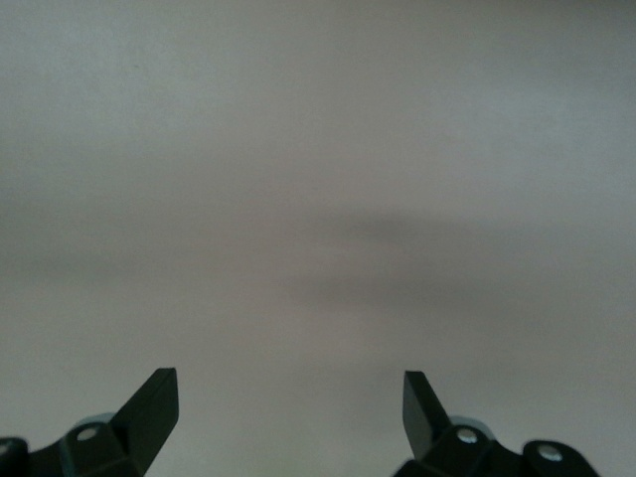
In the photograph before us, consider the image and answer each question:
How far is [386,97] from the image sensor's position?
466mm

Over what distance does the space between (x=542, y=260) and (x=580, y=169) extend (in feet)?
0.44

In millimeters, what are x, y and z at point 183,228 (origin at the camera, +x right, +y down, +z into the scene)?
(-172, -15, 481)

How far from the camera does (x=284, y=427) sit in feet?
1.86

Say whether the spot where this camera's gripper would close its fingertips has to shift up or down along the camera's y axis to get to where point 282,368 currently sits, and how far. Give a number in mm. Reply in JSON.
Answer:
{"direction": "down", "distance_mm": 121}

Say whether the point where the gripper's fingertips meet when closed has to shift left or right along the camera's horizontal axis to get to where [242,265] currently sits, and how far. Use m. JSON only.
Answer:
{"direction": "left", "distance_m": 0.090}

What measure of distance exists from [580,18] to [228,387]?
660mm

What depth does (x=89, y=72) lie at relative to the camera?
1.406 feet

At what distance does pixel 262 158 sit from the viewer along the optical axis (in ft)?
1.54

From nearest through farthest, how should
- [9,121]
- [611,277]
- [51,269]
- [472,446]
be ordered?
[472,446] < [9,121] < [51,269] < [611,277]

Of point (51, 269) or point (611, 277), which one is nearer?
point (51, 269)

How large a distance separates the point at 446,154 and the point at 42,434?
26.35 inches

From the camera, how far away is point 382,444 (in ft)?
1.94

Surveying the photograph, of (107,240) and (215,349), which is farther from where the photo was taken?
(215,349)

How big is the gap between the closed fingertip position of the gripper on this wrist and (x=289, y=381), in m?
0.41

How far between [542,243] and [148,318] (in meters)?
0.55

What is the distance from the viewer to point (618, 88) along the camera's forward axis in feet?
1.61

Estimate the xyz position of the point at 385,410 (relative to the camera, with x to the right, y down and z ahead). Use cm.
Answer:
(9.7, 25.7, 57.6)

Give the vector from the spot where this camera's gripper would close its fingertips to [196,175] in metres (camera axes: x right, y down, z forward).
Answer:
(-0.140, -0.138, 0.303)

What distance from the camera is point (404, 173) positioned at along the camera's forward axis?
0.49 m

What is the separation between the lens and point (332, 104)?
1.516 ft

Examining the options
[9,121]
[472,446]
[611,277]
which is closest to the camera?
[472,446]

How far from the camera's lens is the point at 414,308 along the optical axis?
1.767ft

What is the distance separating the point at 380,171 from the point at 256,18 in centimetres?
22.7

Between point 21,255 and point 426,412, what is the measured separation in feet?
1.75

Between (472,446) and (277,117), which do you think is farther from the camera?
(277,117)

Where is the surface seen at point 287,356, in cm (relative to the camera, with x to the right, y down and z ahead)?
(-4.6, 16.3, 53.8)
